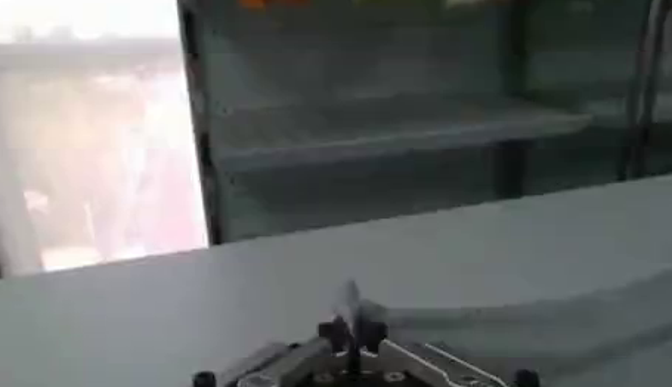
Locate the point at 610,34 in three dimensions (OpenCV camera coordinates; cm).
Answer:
(84.3, -48.7, 153.1)

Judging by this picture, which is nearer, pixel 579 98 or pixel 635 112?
pixel 635 112

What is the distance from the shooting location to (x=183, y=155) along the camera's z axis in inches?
60.13

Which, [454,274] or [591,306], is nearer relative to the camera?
[591,306]

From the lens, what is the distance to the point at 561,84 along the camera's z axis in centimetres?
151.1

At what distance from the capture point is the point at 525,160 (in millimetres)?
1529

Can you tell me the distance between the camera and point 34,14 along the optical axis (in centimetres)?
131.9

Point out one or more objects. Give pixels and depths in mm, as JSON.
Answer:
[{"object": "fabric", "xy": [556, 324], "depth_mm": 322}]

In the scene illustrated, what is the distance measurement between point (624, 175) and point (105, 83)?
1.41 m

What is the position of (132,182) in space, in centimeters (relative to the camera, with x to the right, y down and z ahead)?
(-64.6, -3.5, 152.1)

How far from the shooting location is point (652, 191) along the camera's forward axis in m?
0.56

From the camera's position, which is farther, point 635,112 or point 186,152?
point 186,152

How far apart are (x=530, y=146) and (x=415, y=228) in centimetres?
115.4

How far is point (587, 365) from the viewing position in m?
0.28

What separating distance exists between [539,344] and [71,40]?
1467 mm

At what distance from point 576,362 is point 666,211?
298 millimetres

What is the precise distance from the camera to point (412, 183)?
1523 millimetres

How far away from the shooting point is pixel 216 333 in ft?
1.08
